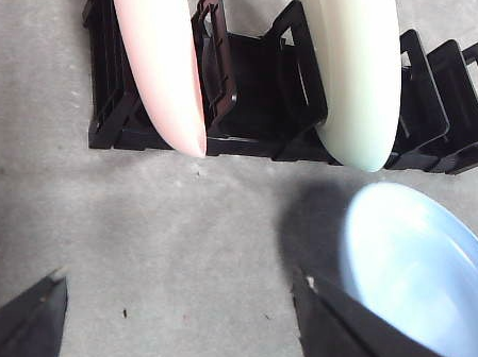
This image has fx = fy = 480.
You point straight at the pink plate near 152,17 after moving 16 millimeters to the left and 56 millimeters up.
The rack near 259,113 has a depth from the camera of 417 millimeters.
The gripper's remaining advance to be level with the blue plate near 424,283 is 221 millimeters.
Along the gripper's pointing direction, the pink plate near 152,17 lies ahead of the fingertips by 149 millimeters.
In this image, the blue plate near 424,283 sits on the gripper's right.
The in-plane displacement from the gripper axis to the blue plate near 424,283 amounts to 189 millimeters to the right and 149 millimeters down.
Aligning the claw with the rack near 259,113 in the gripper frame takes 66 millimeters to the right and 32 millimeters down.
